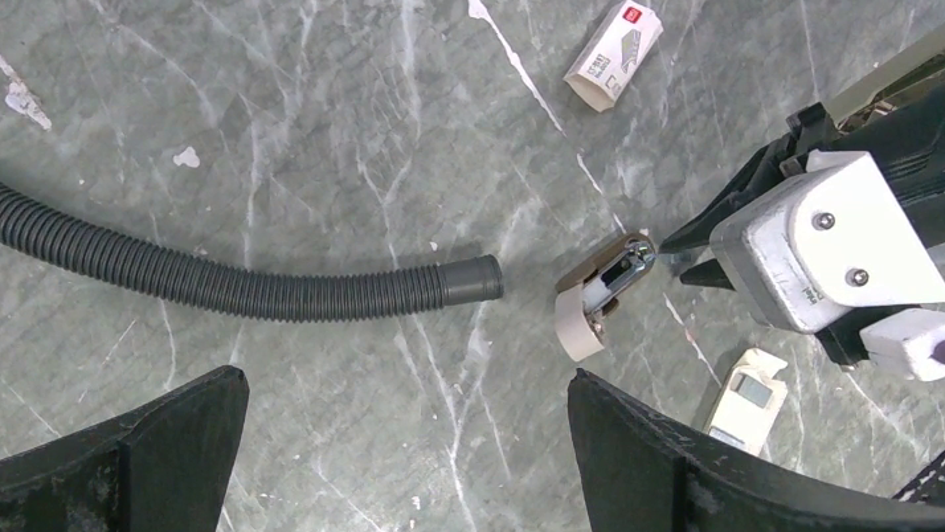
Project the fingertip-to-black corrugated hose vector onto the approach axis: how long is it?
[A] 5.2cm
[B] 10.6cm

[B] 10.6cm

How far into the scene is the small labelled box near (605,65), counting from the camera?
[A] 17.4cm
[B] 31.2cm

[B] 31.2cm

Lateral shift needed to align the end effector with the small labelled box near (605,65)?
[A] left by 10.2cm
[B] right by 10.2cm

[B] right by 10.2cm

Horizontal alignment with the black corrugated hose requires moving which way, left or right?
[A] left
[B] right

[A] left

